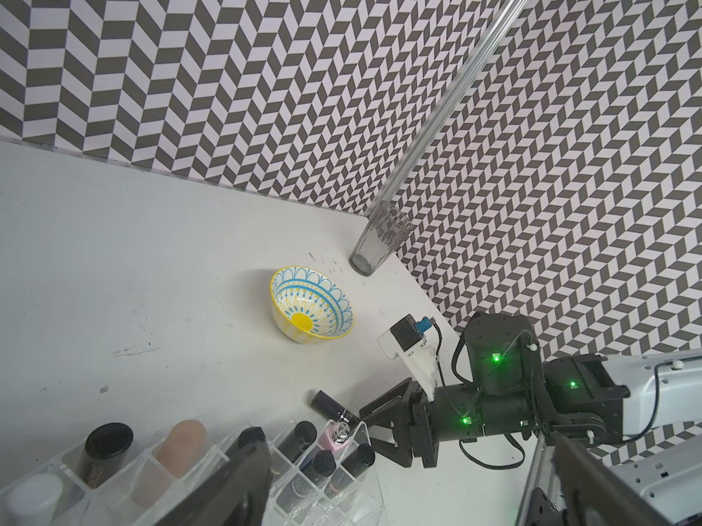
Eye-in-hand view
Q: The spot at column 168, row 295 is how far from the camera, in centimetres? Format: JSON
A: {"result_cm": 37.8}
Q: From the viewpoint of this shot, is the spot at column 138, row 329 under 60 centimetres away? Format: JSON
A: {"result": true}
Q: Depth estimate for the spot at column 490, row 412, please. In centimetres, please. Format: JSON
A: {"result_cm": 27.9}
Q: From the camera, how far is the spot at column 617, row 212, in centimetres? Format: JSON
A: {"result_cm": 52.3}
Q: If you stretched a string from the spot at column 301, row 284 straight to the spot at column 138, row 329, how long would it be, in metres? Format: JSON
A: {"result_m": 0.190}
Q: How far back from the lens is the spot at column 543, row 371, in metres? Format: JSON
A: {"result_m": 0.255}
